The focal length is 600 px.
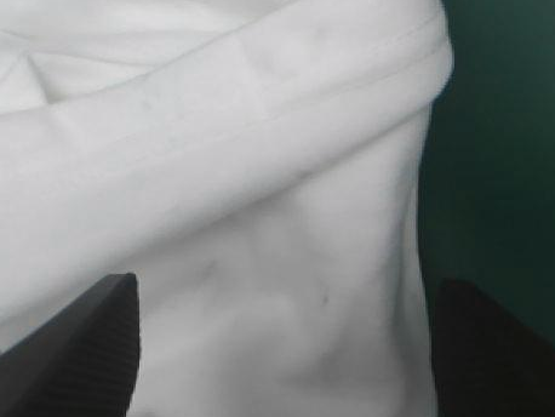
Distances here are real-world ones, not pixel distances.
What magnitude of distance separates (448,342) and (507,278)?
6.3 cm

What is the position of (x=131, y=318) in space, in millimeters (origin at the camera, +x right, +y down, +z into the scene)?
(-28, 21, 117)

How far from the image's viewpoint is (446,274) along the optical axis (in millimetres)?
173

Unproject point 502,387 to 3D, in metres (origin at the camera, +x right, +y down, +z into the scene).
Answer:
(0.033, 0.026, 0.092)

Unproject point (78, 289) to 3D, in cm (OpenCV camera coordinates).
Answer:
(-5.5, 2.2, 16.7)

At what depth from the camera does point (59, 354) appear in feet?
0.292

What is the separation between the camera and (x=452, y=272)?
0.172 metres

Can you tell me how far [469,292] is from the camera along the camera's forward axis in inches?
4.40

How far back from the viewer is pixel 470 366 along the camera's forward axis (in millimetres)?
104

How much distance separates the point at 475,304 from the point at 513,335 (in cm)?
1.1

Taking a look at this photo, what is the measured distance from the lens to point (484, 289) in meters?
0.170

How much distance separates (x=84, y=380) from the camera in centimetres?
9.5

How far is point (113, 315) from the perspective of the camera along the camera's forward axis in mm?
106

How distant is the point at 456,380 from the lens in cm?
11.1
